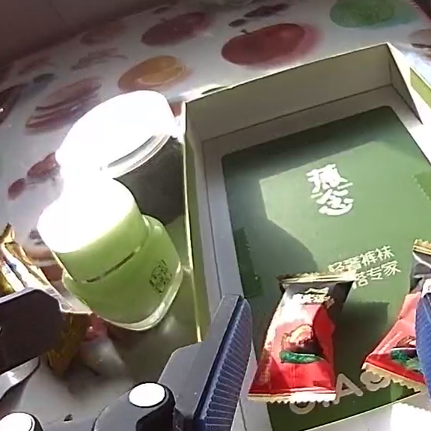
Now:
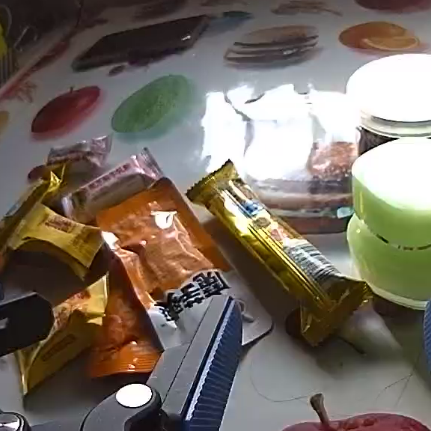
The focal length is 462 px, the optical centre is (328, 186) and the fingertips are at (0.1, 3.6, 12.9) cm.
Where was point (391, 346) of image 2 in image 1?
[118, 366]
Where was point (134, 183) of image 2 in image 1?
out of view
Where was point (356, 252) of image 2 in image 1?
[73, 290]
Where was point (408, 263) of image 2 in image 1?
[102, 292]
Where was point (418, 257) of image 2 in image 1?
[101, 287]
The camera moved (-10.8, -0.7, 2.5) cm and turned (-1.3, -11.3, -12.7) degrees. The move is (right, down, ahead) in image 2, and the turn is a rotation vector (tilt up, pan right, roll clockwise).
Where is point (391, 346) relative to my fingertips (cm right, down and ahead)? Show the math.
Same point in image 1: (118, 366)
Lens distortion: too large to triangulate
Estimated depth ≈ 19.7 cm
Right of the camera ≈ 2.8 cm
Down from the camera ≈ 7.2 cm
From the fingertips = (right, down, depth) - fingertips = (2.8, 7.2, 19.7) - (0.1, 3.6, 12.9) = (2.7, 3.6, 6.8) cm
Between the fingers? no
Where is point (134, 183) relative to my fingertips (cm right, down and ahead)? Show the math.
Same point in image 1: out of view, so can't triangulate
Estimated depth ≈ 29.2 cm
Right of the camera ≈ -13.1 cm
Down from the camera ≈ -0.2 cm
From the fingertips = (right, down, depth) - fingertips = (-13.1, -0.2, 29.2) - (0.1, 3.6, 12.9) = (-13.2, -3.8, 16.3) cm
Between the fingers? no
